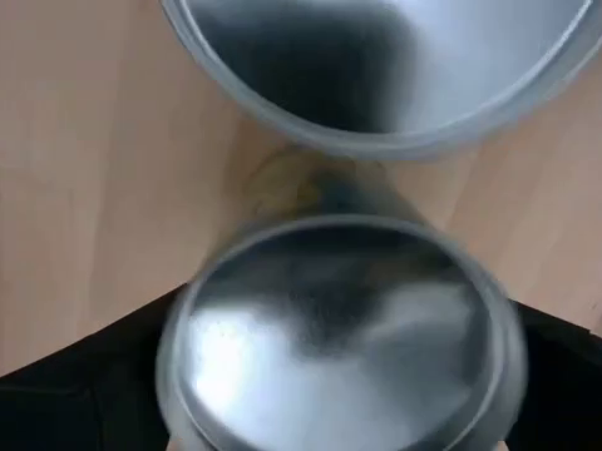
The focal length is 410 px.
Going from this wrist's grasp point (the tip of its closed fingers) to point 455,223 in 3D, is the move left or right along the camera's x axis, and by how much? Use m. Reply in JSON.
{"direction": "right", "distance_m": 0.052}

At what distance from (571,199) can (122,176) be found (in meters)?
0.17

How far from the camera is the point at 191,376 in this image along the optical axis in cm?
7.4

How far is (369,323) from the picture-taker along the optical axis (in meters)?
0.07

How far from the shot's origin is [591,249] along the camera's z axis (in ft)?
0.54

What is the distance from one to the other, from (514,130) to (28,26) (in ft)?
0.57

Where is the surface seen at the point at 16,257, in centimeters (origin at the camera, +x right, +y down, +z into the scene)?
(-11.6, 1.3, 16.3)

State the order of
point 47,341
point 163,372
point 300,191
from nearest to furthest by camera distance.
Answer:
point 163,372
point 300,191
point 47,341

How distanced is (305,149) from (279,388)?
9.6 centimetres

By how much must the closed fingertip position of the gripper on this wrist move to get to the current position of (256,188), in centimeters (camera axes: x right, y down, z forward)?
(-2.5, -3.3, 4.6)

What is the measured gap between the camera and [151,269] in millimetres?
166

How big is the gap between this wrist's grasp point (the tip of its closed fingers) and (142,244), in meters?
0.09

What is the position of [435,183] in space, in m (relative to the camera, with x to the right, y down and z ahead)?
(0.051, -0.016, 0.156)

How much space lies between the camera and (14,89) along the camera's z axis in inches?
5.59

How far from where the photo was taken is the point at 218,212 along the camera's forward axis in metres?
0.16

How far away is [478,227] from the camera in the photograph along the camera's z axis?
16.1 cm

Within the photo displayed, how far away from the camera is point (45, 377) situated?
0.06 m

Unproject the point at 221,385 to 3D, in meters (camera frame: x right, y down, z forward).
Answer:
(-0.015, 0.030, 0.075)

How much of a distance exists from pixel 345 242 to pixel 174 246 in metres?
0.10

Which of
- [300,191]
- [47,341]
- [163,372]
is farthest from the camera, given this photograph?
[47,341]

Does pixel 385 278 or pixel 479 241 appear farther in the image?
pixel 479 241

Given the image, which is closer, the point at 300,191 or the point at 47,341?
the point at 300,191

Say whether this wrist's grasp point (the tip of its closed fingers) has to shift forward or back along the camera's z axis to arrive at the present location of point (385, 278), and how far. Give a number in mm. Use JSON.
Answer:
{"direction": "back", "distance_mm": 34}

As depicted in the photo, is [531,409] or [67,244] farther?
[67,244]

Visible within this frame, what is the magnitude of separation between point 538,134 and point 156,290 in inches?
6.30

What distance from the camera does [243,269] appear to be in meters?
0.07

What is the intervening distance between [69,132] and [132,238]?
0.149ft
